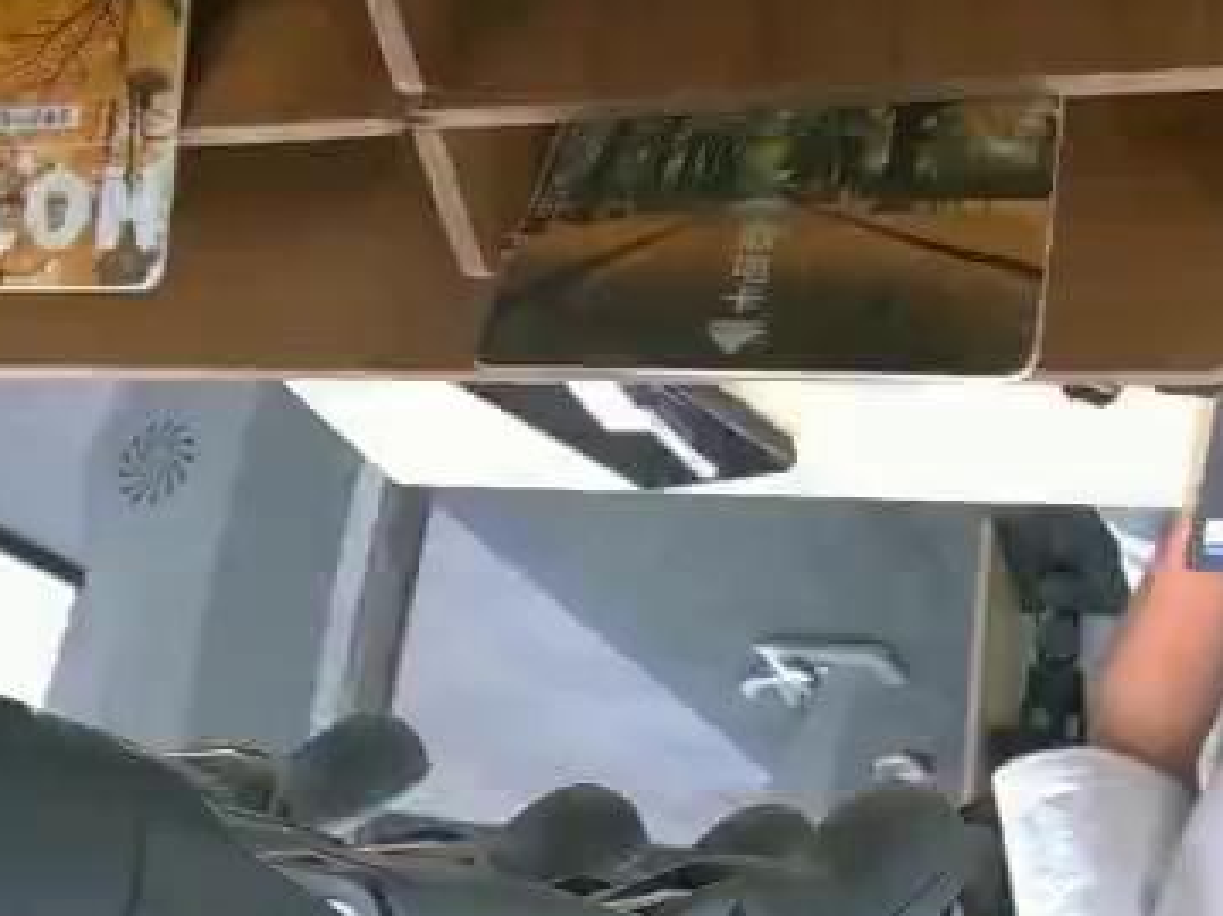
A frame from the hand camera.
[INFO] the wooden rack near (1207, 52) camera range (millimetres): 139
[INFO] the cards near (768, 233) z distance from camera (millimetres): 142
